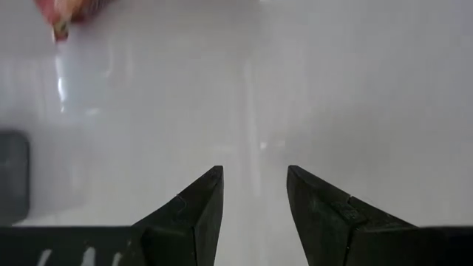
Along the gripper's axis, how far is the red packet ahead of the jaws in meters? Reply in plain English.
The fingertips would draw even with the red packet after a forward move of 0.165 metres.

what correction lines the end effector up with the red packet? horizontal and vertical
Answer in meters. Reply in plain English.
Along its own axes, the gripper should go toward the red packet by 0.183 metres to the left and 0.090 metres up.

